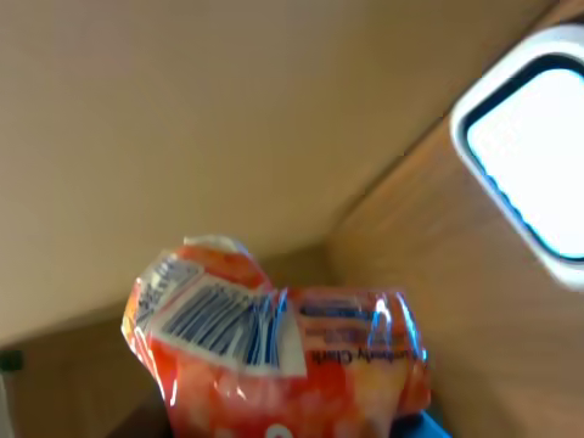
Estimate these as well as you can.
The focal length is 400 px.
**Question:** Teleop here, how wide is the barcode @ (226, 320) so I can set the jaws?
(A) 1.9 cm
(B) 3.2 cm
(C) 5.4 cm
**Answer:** (A)

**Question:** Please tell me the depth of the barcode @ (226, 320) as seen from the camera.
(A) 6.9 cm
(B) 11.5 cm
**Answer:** (A)

